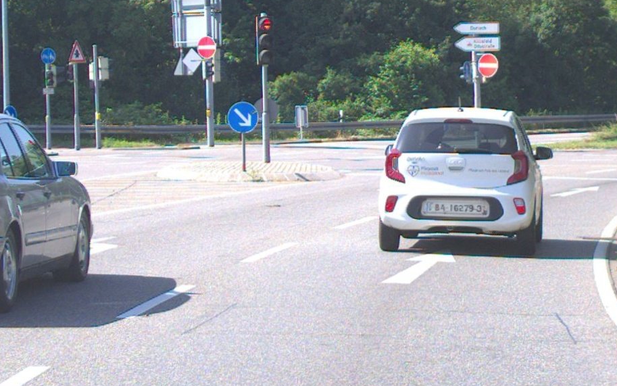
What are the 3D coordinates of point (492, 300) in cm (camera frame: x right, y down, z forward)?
(152, 88, 1904)

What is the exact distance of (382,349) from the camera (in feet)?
48.4

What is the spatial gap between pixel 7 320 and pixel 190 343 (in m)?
1.43

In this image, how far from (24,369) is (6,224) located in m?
2.00

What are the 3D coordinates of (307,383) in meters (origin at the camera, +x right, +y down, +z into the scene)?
(0.00, 1.06, 12.97)

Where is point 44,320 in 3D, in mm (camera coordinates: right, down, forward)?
(-1885, 907, 16628)

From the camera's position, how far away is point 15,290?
15886mm

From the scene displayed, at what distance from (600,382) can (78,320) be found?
4.77m

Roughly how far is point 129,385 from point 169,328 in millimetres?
3245

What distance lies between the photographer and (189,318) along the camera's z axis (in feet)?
55.5

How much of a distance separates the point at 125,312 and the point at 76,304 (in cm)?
71

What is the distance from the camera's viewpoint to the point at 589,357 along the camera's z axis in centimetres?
1449

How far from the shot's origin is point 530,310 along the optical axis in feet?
59.6

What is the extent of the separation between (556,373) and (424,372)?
0.94 metres

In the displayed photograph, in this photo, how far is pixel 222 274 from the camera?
21.3 meters

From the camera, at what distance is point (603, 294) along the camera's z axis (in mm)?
19896

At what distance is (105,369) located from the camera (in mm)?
13536

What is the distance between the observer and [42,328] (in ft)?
52.6
